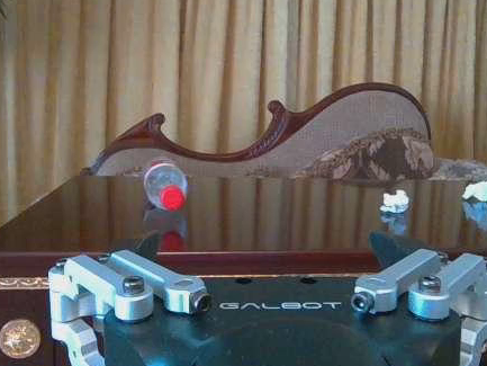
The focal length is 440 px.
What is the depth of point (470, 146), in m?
2.787
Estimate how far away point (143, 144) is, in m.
2.027
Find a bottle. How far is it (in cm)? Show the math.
Location: (165, 181)
Endpoints: (144, 184), (187, 184)
Apparent span = 187 - 144 = 43 px
Real span ≈ 6.3 cm
Depth = focal length * real span / apparent span = 440 * 6.3 / 43 = 64.5 cm
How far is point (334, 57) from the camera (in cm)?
272.5
